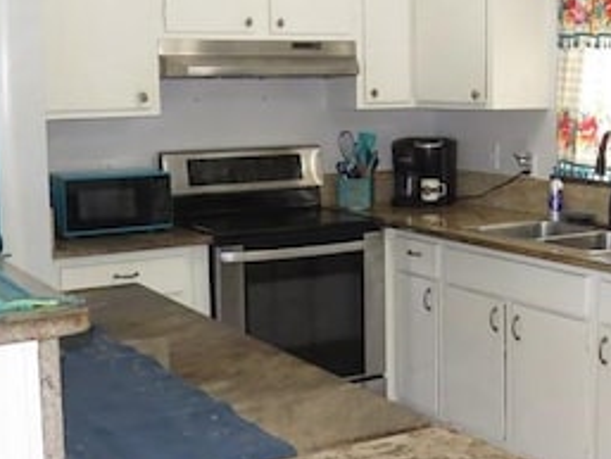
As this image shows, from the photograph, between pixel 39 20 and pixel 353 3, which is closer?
pixel 39 20

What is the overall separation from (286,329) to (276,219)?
1.70 feet

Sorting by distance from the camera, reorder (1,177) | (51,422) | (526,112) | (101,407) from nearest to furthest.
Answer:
(51,422), (101,407), (1,177), (526,112)

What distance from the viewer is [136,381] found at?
2.12 metres

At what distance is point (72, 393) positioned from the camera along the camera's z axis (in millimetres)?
2091

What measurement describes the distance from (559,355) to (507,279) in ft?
1.23

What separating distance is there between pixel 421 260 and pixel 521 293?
2.23 feet

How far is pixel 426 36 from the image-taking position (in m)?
4.70

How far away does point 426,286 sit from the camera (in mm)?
4371

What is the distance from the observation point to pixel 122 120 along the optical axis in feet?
15.4

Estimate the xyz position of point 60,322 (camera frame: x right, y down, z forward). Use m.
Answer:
(-0.33, 0.13, 1.51)

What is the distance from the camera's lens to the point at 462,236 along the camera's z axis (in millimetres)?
4064

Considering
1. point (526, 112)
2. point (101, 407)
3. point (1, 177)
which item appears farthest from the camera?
point (526, 112)

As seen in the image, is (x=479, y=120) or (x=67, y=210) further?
(x=479, y=120)

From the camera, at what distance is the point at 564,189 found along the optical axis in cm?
438

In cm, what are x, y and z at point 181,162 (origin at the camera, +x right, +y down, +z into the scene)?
(-54, -30, 478)

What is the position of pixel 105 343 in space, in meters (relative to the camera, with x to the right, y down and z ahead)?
(-0.43, 0.25, 2.41)

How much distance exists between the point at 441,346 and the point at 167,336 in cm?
204

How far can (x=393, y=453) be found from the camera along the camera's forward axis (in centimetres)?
164

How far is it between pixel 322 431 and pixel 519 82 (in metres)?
2.91

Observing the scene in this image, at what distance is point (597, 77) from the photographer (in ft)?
14.0

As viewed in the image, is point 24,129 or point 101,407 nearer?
point 101,407

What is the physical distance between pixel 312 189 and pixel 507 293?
141 centimetres
